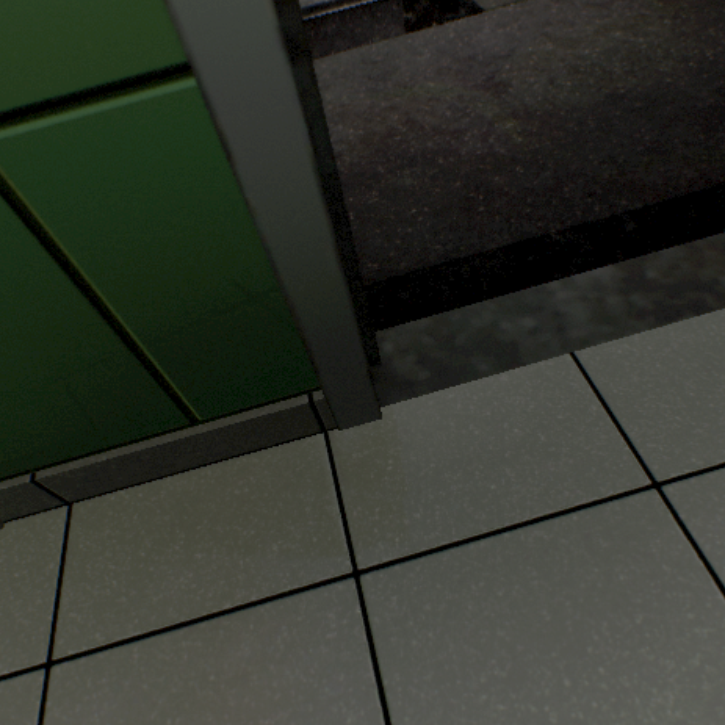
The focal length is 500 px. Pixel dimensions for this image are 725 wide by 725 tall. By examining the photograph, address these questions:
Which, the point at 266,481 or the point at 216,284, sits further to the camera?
the point at 266,481

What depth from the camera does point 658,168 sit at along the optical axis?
129 centimetres

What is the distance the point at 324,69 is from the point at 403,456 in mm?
1707

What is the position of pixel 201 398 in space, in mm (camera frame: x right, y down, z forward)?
(-266, 64, 841)

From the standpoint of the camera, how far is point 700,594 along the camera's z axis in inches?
25.9

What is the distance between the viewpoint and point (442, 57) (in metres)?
1.92

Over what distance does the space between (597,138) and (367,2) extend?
1.09m

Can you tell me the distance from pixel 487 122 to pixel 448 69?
408 millimetres

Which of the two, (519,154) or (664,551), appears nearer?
(664,551)

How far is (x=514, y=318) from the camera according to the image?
105 cm

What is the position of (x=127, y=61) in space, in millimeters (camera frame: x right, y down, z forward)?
(-213, -271, 499)

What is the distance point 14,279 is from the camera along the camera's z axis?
63 cm

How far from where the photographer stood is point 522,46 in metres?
1.86

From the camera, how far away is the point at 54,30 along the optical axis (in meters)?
0.47

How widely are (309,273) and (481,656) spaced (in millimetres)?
578

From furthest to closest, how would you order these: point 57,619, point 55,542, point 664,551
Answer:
point 55,542 > point 57,619 > point 664,551

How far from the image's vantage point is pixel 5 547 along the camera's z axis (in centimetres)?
91

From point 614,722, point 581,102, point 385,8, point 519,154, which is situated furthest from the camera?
point 385,8

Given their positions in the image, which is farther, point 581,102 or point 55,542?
point 581,102

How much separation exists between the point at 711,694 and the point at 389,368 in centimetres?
72

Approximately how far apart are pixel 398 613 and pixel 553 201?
1045 mm

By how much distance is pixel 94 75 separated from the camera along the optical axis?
50cm

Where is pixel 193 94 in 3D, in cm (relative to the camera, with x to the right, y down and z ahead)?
(-16, -26, 53)
